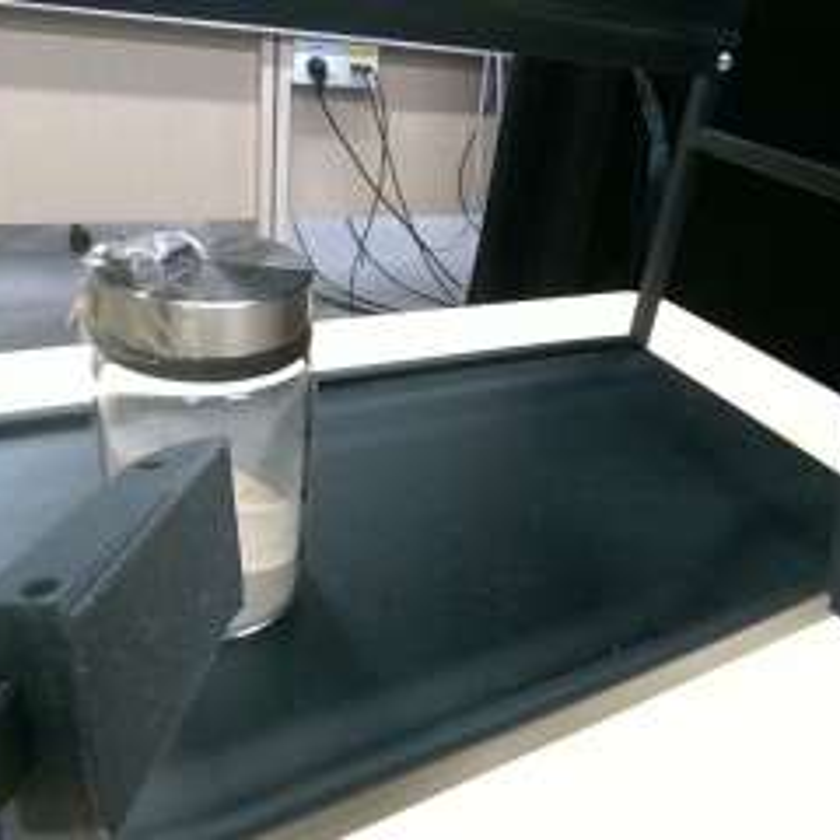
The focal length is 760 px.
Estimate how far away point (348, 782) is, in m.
0.189
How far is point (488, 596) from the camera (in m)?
0.259
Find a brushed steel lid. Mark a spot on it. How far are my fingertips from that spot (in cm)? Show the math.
Where the fingertips would meet: pixel (539, 470), depth ≈ 11.4 cm
Brushed steel lid: pixel (194, 309), depth ≈ 17.0 cm
Forward = object depth − fingertip depth = 17.0 − 11.4 = 5.6 cm
Right of the fingertips ≈ -7.3 cm
Down from the fingertips ≈ -3.2 cm
Distance = √(forward² + right² + down²) = √(5.6² + (-7.3)² + (-3.2)²) = 9.7 cm
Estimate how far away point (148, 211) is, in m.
1.457
